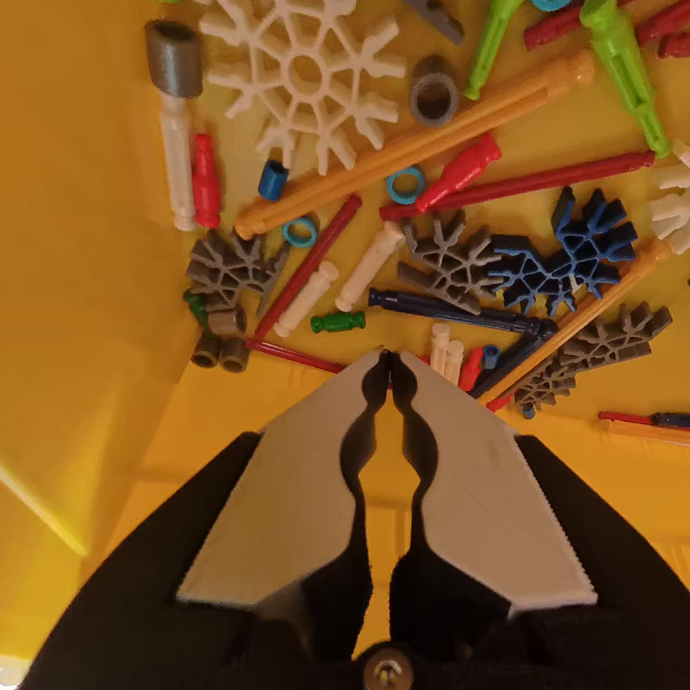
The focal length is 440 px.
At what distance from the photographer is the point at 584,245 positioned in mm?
113

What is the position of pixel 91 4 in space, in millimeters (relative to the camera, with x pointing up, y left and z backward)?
(49, 36, -76)

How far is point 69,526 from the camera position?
0.101 metres

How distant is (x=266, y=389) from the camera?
0.162 m

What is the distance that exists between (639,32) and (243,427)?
0.468ft

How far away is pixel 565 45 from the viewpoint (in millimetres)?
87

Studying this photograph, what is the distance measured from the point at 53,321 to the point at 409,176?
3.13 inches

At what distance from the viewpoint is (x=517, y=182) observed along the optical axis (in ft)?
0.338

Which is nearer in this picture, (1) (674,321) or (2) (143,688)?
(2) (143,688)

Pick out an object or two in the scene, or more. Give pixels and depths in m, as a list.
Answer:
- thin red rod (292,354): 0.160 m
- yellow bin (17,160): 0.067 m
- short green rod (337,323): 0.145 m

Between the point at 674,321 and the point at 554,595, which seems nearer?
the point at 554,595

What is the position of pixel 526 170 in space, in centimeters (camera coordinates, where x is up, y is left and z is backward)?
(4.0, -4.3, -10.4)

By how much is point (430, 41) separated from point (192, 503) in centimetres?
9.7

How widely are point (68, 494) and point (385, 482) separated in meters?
0.093

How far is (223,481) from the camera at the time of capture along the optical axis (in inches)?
3.34

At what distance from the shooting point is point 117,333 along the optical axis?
0.105 metres

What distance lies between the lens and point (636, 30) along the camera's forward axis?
0.268 ft
